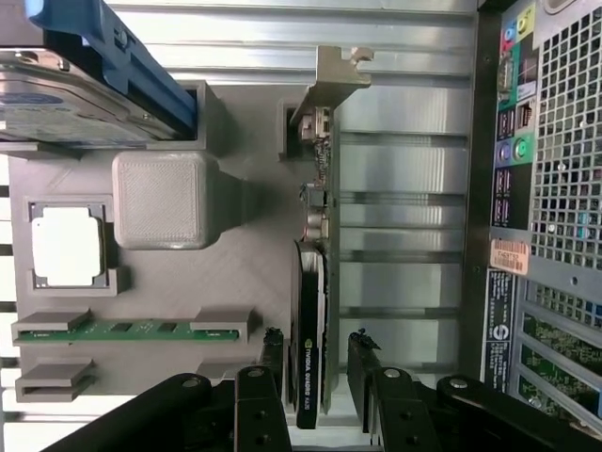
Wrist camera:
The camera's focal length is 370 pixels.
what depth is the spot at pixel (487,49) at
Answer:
22.7 centimeters.
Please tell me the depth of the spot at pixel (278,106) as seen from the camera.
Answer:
20.4 centimeters.
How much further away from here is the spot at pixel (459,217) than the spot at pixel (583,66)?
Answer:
9.1 centimeters.
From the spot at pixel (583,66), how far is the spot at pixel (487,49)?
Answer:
7.6 centimeters.
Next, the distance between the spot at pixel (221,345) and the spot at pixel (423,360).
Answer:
14.2 centimeters.
